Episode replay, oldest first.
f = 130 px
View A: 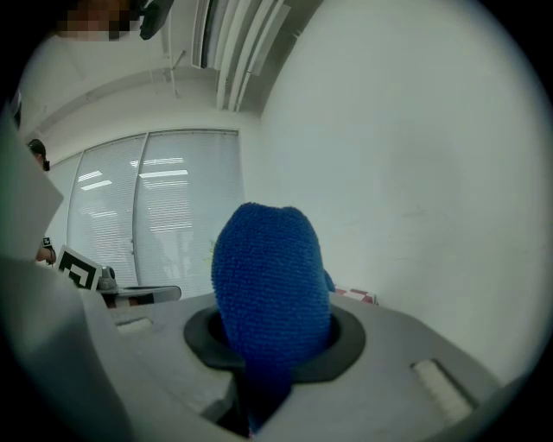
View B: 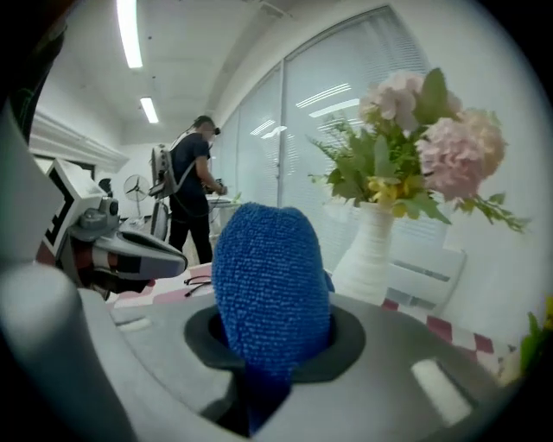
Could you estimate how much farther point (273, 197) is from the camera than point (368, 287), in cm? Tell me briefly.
Estimated 96.9 centimeters.
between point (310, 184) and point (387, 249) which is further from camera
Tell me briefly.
I'd go with point (310, 184).
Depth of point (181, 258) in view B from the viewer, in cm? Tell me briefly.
Approximately 12.9 centimeters.
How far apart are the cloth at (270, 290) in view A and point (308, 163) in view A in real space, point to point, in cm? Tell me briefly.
Close to 78.5 centimeters.
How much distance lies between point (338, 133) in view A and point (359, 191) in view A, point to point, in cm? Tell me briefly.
It comes to 29.4 centimeters.
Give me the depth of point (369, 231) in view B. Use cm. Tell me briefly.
That's 16.0 centimeters.
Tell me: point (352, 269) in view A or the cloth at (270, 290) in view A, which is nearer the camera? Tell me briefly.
The cloth at (270, 290) in view A is nearer.
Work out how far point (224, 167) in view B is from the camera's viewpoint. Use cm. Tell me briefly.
The depth is 212.5 centimeters.
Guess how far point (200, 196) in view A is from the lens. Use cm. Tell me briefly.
106.8 centimeters from the camera.
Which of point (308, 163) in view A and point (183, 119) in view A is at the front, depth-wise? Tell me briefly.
Point (308, 163) in view A sits closer.
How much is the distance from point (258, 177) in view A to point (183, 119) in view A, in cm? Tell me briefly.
Somewhere around 114.6 centimeters.
